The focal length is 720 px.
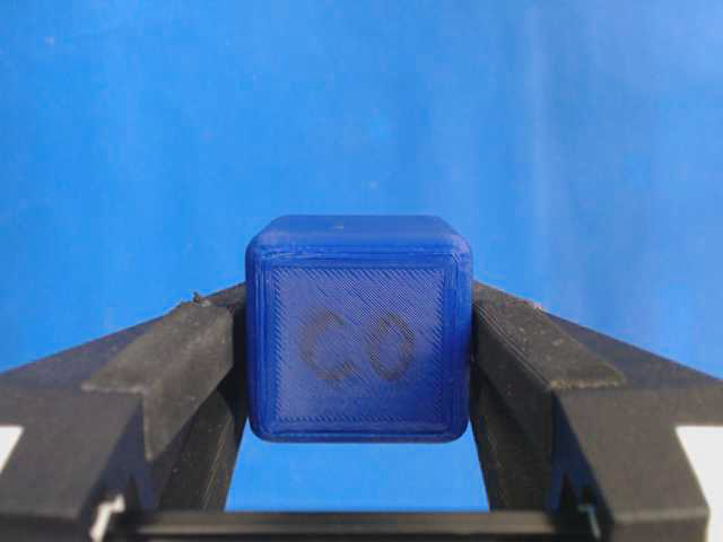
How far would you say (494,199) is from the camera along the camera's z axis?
1.240 feet

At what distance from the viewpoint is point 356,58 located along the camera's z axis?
370mm

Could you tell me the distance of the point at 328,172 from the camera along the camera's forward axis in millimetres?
374

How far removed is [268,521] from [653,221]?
352 millimetres

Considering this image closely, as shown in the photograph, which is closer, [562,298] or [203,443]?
[203,443]

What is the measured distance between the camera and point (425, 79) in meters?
0.372

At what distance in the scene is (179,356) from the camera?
0.110m

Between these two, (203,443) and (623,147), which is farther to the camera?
(623,147)

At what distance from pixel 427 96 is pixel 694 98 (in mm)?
141

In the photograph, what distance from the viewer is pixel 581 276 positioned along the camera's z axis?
38.2 cm

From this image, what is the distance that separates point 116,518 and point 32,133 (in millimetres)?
327

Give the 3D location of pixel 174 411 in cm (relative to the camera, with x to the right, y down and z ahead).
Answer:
(-2.6, 2.2, 10.8)

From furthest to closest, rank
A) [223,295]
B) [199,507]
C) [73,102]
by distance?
[73,102]
[223,295]
[199,507]

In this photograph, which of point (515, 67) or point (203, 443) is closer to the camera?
point (203, 443)

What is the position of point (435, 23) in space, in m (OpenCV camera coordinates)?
(0.045, -0.125, 0.370)

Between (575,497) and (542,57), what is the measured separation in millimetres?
325

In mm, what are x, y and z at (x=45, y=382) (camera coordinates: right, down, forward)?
(-41, 16, 96)

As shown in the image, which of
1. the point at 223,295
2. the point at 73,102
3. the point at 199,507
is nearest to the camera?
the point at 199,507

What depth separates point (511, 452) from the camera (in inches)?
5.01

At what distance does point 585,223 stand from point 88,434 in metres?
0.334

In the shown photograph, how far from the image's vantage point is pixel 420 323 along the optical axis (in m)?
0.132

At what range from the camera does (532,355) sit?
0.359ft

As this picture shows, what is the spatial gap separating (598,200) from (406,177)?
10.3 cm
